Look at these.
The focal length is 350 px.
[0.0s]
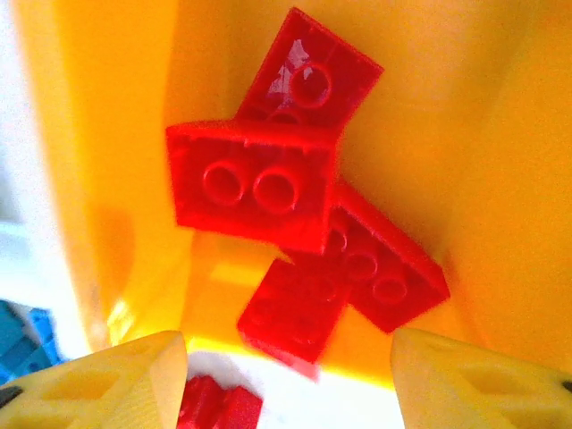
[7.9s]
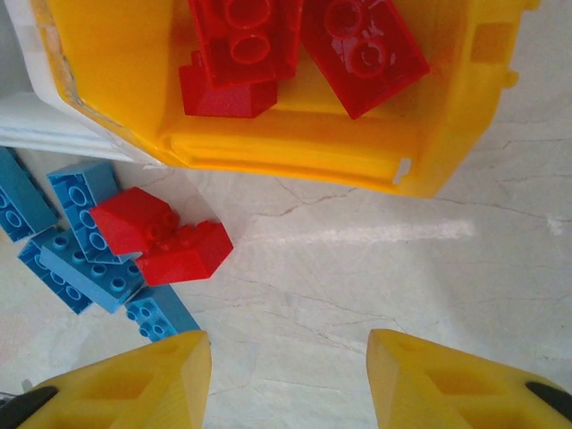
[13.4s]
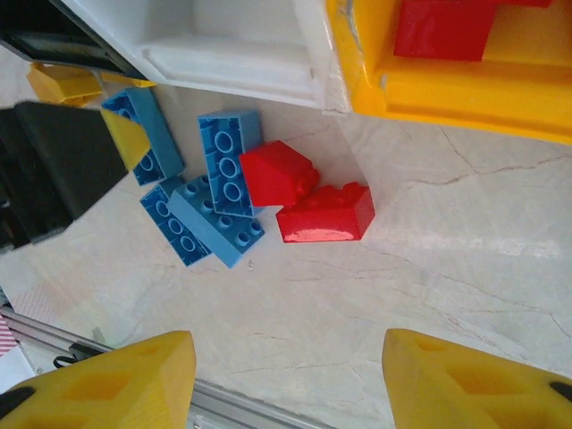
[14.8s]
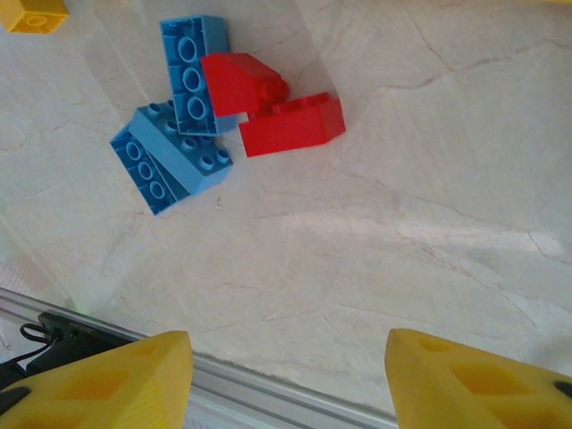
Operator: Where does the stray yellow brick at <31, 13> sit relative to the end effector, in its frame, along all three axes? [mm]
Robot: left: 173 mm, then up: 91 mm, then forward: 205 mm
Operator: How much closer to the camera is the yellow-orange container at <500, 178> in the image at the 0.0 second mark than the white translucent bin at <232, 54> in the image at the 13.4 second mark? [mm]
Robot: 45 mm
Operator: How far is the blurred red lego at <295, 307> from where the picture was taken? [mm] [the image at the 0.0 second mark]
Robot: ~119 mm
